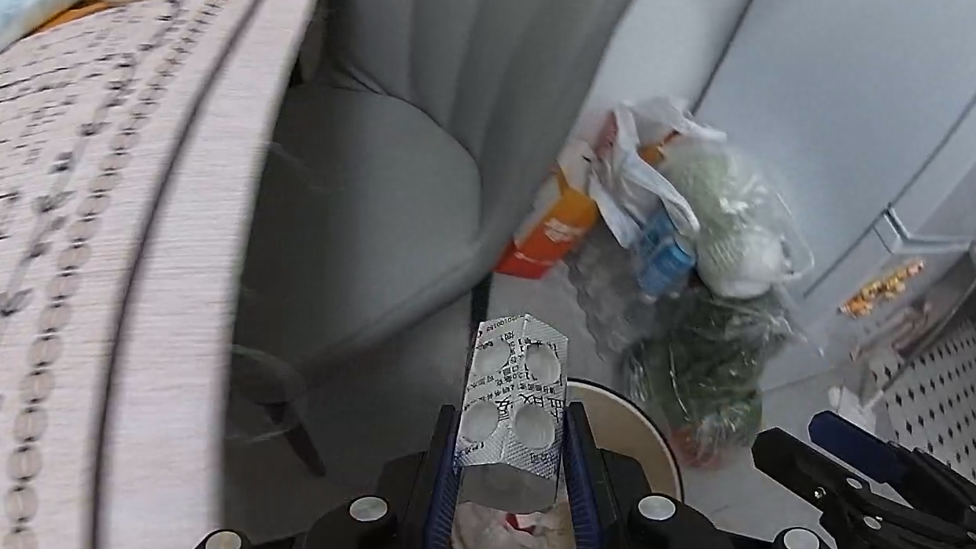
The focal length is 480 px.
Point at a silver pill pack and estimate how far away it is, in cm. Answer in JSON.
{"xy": [513, 414], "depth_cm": 11.0}
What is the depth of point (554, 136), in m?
0.43
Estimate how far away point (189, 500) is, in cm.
9.0
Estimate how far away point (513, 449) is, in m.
0.10
